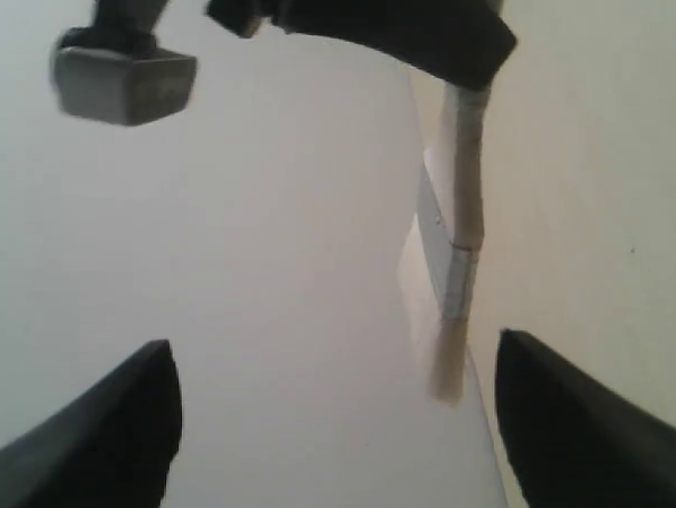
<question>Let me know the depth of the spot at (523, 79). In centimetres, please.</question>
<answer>49.4 centimetres</answer>
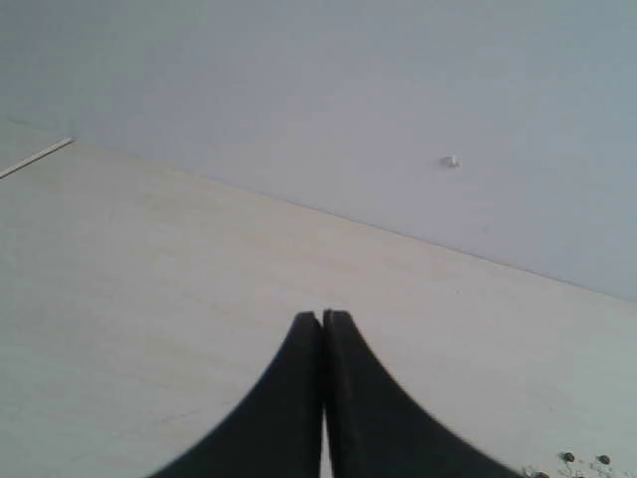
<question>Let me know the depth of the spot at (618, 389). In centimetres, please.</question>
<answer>52.0 centimetres</answer>
